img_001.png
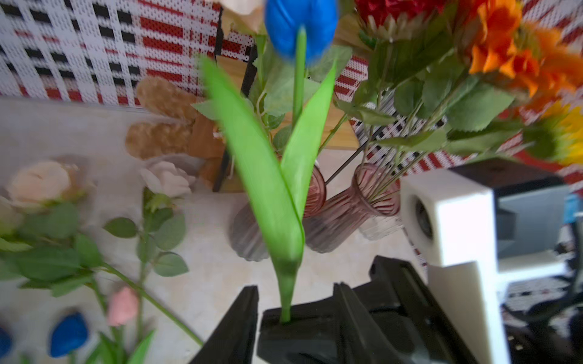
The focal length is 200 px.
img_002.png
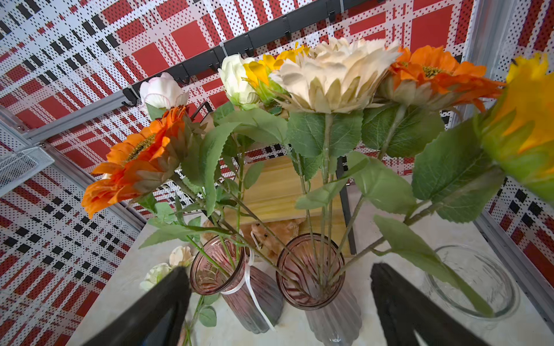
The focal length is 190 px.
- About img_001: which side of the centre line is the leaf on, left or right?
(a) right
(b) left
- b
